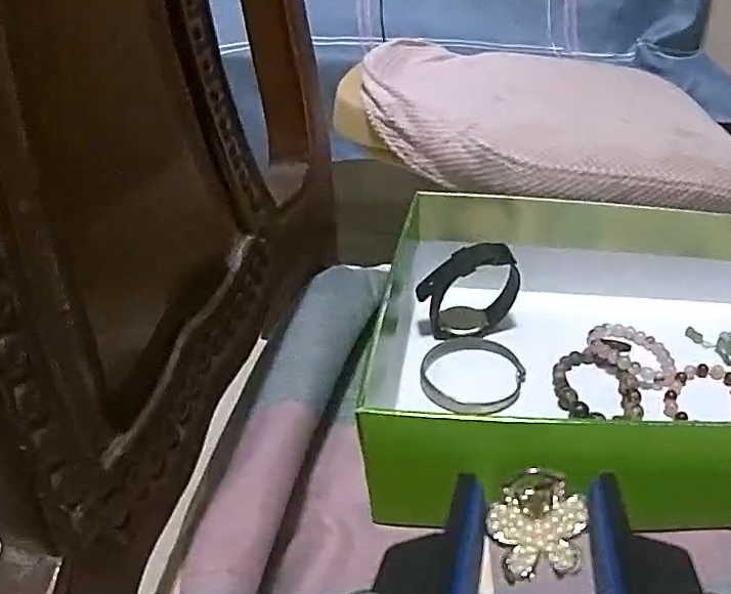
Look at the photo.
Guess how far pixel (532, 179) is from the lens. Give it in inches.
Roughly 18.1 in from the viewpoint.

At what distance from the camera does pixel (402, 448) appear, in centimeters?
It's about 24.6 cm away.

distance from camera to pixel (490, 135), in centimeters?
About 48.1 cm from the camera.

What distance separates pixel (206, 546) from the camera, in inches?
Around 9.0 in.

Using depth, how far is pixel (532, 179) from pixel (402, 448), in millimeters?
My estimate is 285 mm.

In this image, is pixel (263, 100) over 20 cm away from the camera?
Yes

